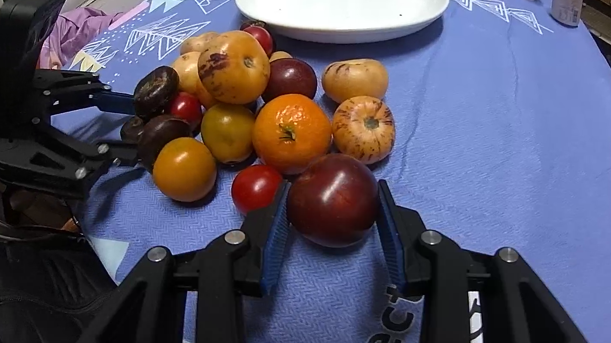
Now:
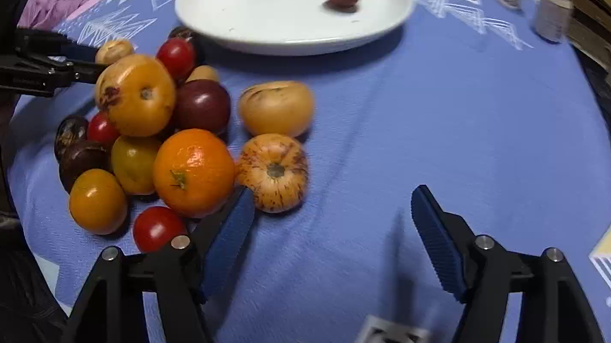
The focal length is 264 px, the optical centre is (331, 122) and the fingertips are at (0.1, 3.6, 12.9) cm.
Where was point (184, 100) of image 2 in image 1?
[275, 73]
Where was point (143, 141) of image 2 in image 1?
[237, 109]
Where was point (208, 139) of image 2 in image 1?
[308, 100]
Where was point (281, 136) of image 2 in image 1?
[370, 97]
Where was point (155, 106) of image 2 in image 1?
[256, 73]
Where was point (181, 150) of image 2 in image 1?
[288, 107]
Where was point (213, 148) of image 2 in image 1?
[314, 107]
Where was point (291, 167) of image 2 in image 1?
[383, 119]
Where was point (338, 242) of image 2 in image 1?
[423, 188]
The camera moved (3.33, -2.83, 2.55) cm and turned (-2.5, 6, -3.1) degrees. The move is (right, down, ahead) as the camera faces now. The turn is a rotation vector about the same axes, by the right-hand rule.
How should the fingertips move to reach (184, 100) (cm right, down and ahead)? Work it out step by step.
In image 1: (275, 73)
Lens distortion: too large to triangulate
Depth ≈ 13.4 cm
Right of the camera ≈ -8.4 cm
Down from the camera ≈ -1.3 cm
From the fingertips = (right, down, depth) − fingertips = (-8.4, -1.3, 13.4) − (0.1, 3.6, 12.9) = (-8.5, -4.9, 0.5) cm
Between the fingers? no
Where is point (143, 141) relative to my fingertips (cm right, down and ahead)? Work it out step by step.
In image 1: (237, 109)
Lens distortion: too large to triangulate
Depth ≈ 11.7 cm
Right of the camera ≈ -10.3 cm
Down from the camera ≈ 1.0 cm
From the fingertips = (right, down, depth) − fingertips = (-10.3, 1.0, 11.7) − (0.1, 3.6, 12.9) = (-10.4, -2.6, -1.2) cm
Between the fingers? no
